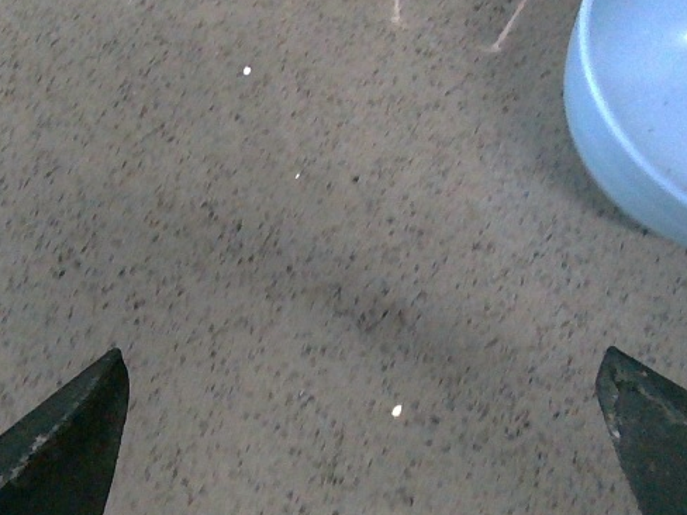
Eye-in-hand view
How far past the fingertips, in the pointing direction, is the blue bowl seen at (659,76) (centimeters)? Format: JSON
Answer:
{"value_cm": 16.9}
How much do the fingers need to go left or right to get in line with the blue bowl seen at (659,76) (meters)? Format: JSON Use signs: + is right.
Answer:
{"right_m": 0.146}
